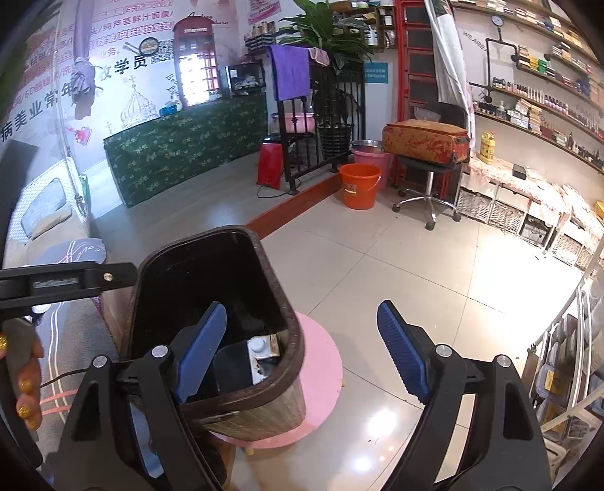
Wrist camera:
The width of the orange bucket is 25.9 centimeters.
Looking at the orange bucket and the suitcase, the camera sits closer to the suitcase.
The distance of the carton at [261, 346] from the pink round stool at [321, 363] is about 15.6 centimeters.
